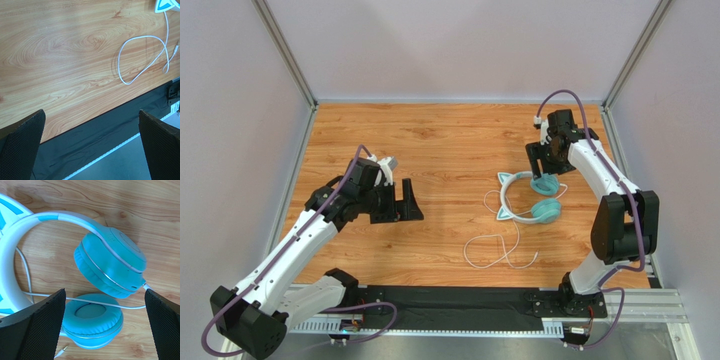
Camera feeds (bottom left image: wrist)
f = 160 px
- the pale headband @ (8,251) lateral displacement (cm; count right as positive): -13.1
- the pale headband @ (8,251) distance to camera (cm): 21.5
